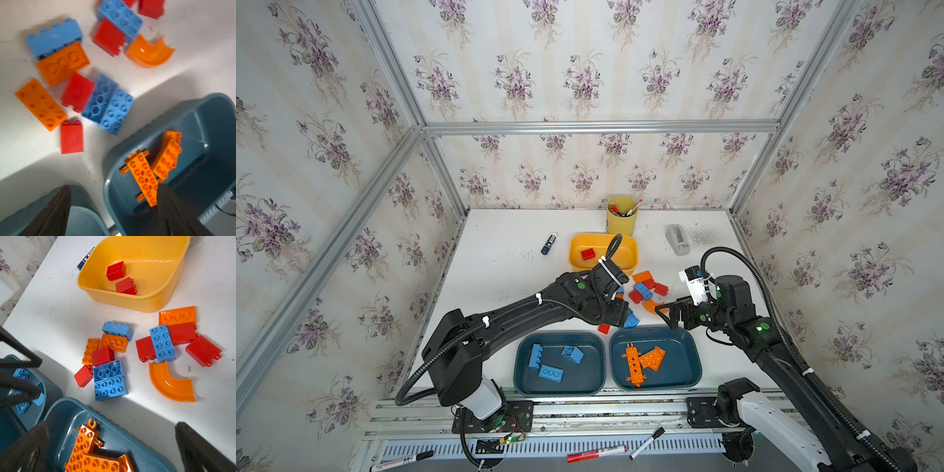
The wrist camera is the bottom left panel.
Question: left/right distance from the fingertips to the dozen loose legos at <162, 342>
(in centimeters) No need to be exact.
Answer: I'd say 10 cm right.

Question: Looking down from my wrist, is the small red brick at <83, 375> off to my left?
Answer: yes

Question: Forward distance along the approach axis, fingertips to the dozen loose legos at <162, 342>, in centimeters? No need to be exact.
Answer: The dozen loose legos at <162, 342>: 16 cm.

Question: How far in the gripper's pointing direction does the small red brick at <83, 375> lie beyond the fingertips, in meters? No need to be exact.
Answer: Estimated 0.19 m.

